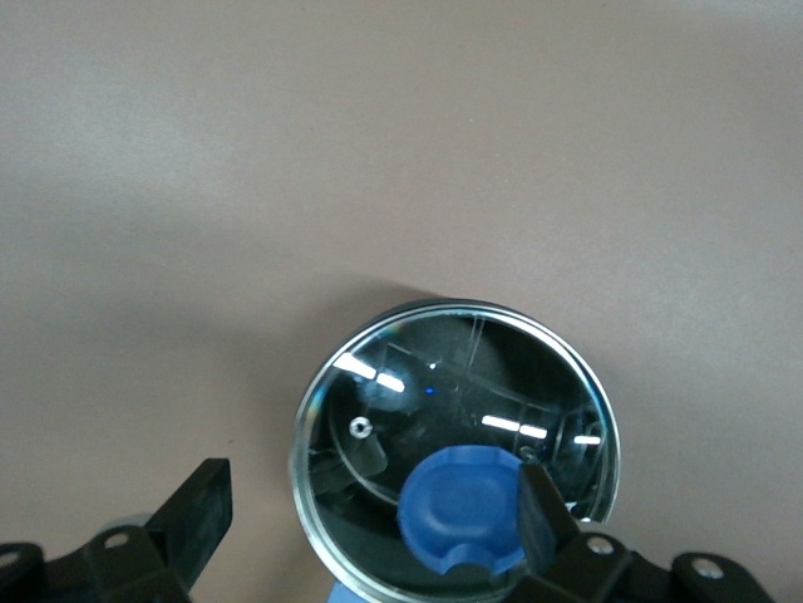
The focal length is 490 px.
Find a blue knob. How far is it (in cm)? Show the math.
Position in the image: (458, 510)
Endpoints: (456, 446), (461, 563)
Apparent size = sqrt((461 - 456)^2 + (563 - 446)^2) = 117 px
Actual size: about 4.8 cm
Distance = focal length * actual size / apparent size = 490 * 4.8 / 117 = 20.1 cm
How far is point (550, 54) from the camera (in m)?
0.316
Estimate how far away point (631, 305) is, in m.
0.333
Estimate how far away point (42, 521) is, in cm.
33.7
